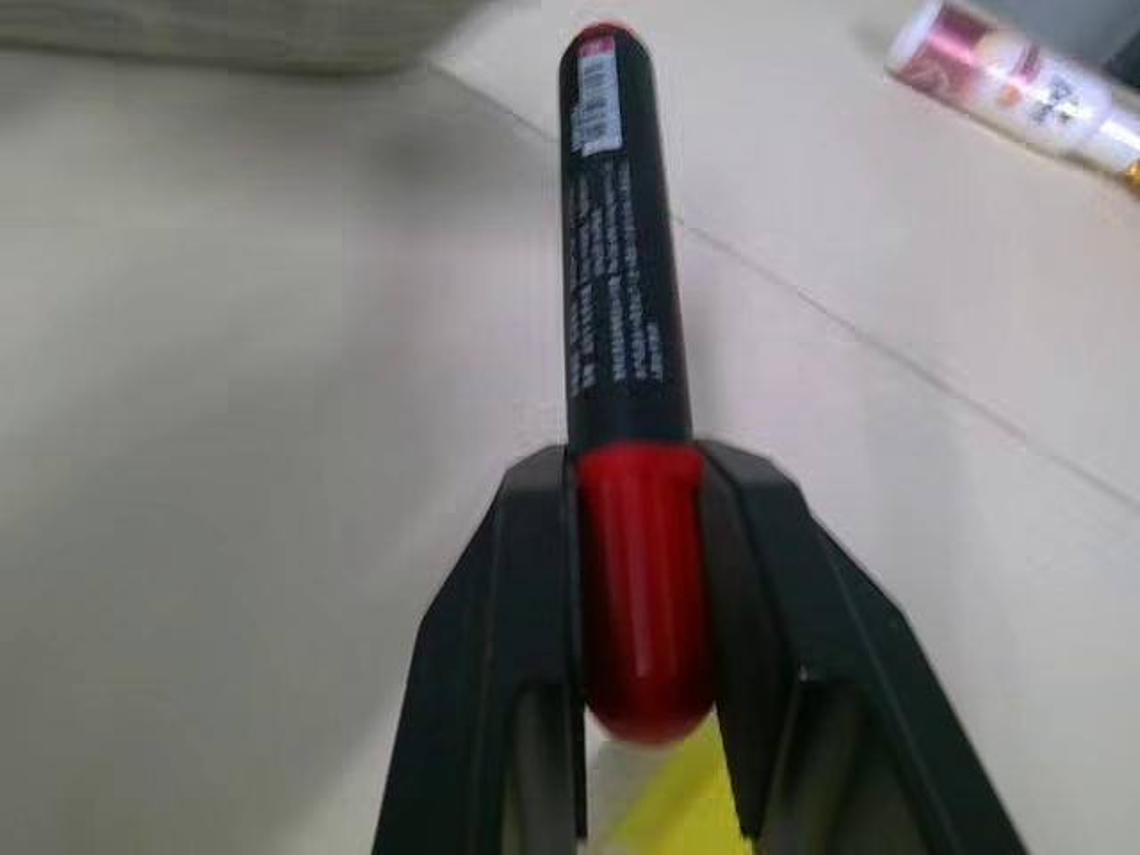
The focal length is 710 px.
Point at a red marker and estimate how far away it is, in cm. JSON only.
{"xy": [647, 642], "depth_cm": 7.3}
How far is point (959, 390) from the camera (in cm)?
28.3
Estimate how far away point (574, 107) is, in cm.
11.3
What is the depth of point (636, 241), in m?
0.10
